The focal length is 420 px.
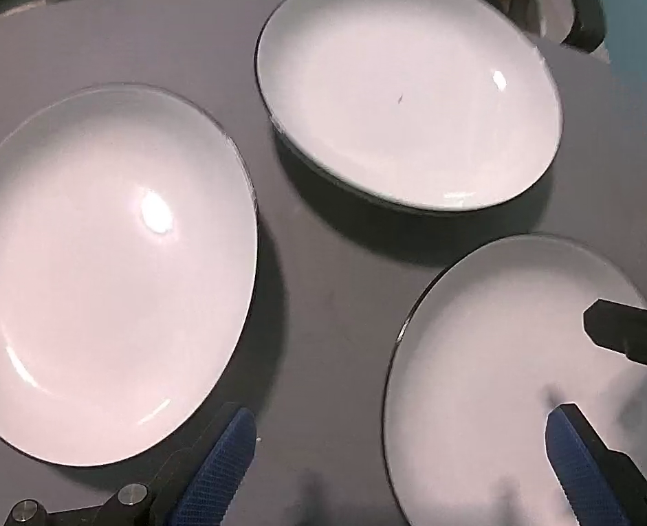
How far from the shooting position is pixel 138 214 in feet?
0.61

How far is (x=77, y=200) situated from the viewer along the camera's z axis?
0.18 m

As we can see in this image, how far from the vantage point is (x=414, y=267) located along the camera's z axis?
0.676ft

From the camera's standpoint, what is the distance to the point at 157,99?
0.18 meters

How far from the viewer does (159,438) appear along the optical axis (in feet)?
0.49

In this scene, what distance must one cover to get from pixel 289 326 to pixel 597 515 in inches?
5.85

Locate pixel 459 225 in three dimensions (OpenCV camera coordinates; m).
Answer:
(0.072, -0.021, 0.215)

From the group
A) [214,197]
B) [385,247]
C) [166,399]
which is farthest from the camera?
[385,247]

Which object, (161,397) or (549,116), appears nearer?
(161,397)

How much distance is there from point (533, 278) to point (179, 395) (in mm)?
174

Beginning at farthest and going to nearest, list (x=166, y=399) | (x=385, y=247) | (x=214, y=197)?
1. (x=385, y=247)
2. (x=214, y=197)
3. (x=166, y=399)

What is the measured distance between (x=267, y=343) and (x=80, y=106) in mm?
155

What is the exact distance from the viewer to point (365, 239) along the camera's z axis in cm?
20.6

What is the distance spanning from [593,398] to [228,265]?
0.642ft

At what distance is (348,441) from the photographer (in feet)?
0.59

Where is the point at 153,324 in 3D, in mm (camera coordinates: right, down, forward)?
(-77, 26, 177)

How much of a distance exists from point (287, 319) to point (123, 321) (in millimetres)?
76

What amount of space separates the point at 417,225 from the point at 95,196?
163 millimetres

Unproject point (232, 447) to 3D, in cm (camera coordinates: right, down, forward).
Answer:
(-2.5, 4.6, 9.8)

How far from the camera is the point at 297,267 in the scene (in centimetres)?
19.8

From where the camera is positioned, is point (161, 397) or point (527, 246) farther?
point (527, 246)

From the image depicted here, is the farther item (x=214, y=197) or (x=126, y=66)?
(x=126, y=66)

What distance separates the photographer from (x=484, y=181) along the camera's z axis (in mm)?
205
